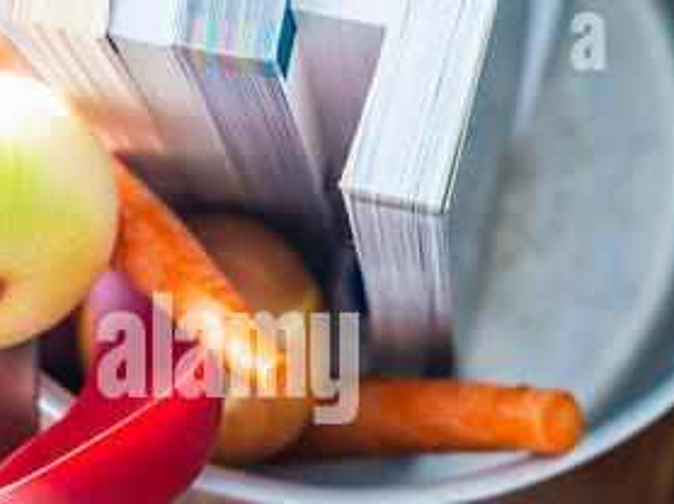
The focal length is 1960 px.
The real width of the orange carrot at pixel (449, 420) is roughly 2.5 cm.
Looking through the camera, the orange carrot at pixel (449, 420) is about 70.7 cm away.
